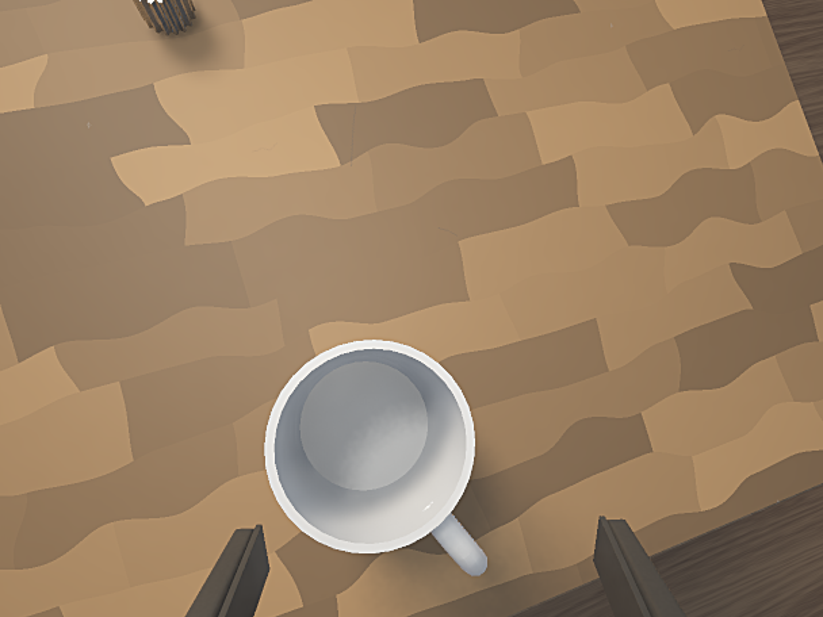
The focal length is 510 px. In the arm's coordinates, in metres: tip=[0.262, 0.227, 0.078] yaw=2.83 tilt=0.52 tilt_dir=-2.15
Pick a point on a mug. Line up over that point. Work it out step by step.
Mug: pixel (374, 451)
Going straight down, the gripper lands at: (388, 460)
Gap right in the picture ≈ -0.007 m
Gap up in the picture ≈ 0.005 m
Picture right, in the arm's axes = (cos(yaw), sin(yaw)) = (cos(2.83), sin(2.83)) = (-0.952, 0.307)
Picture up, in the arm's axes = (-sin(yaw), cos(yaw)) = (-0.307, -0.952)
Move = gap right * picture right + gap up * picture up = -0.007 * (-0.952, 0.307) + 0.005 * (-0.307, -0.952) = (0.005, -0.007) m
Target = tip + move = (0.262, 0.227) + (0.005, -0.007) = (0.267, 0.220) m
Distance to move = sqrt(0.005^2 + (-0.007)^2) = 0.009 m
Lined up already (within 0.02 m)? 0.009 < 0.02, so yes
